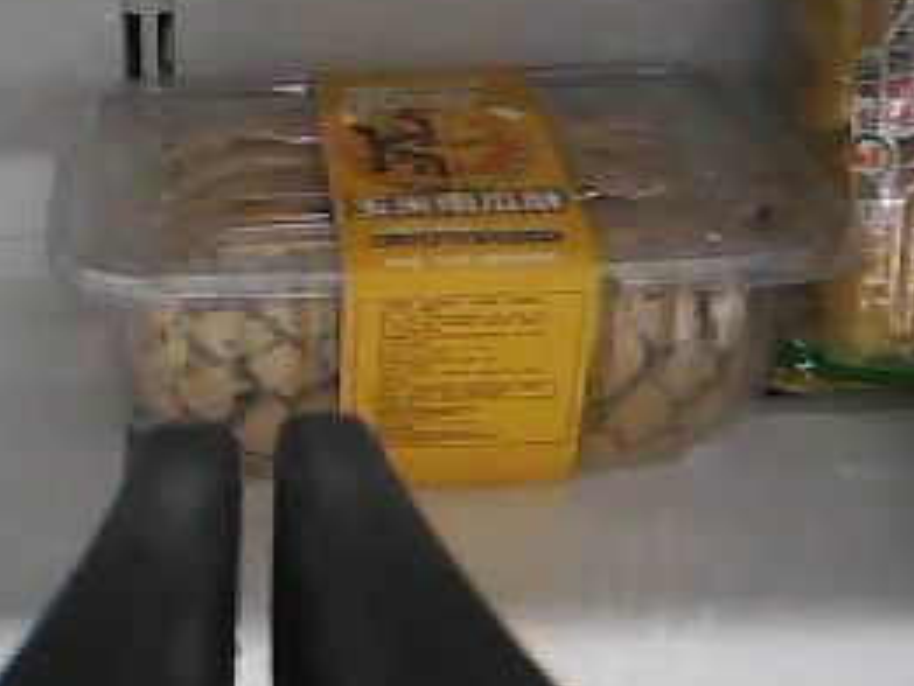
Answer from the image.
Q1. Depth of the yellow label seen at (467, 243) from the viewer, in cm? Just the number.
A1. 50.3

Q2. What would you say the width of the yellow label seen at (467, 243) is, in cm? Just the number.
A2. 7.2

